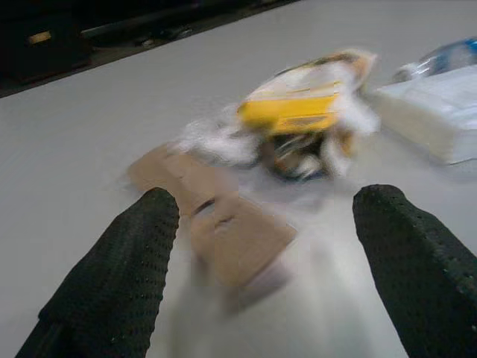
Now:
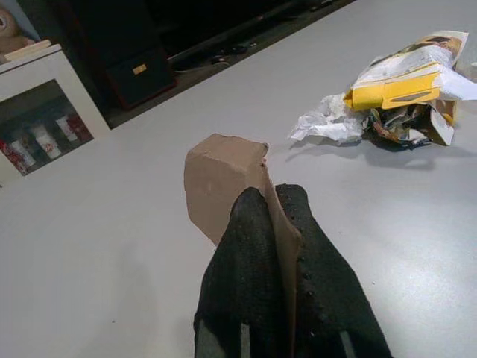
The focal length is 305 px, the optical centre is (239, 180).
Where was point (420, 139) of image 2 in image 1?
[314, 170]
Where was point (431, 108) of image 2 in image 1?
[328, 136]
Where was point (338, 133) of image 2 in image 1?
[230, 151]
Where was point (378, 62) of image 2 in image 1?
[285, 71]
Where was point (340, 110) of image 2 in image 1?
[237, 123]
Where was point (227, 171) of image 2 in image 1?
out of view
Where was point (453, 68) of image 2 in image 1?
[357, 92]
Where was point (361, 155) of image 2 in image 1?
[251, 182]
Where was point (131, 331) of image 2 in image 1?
out of view
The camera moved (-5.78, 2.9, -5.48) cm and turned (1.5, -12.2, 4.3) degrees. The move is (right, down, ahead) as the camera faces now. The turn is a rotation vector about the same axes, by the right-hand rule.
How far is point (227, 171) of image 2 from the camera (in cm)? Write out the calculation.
In image 1: out of view, so can't triangulate
Depth ~ 12.3 cm
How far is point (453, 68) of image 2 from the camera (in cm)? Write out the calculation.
In image 1: (357, 92)
Lens distortion: small
Without the rotation = (357, 92) rotated by (-1.5, 12.2, -4.3) degrees = (430, 79)
Shift in x = 430 - 453 = -23 px
Pixels from centre = 430 - 239 = 191 px
Depth = (focal length * move right - pixels from centre * move ahead) / shift = (305 * (-5.78) - 191 * (-5.48)) / (-23) = (-1762.9 - (-1046.68)) / (-23) = -716.22 / (-23) = 31.1 cm
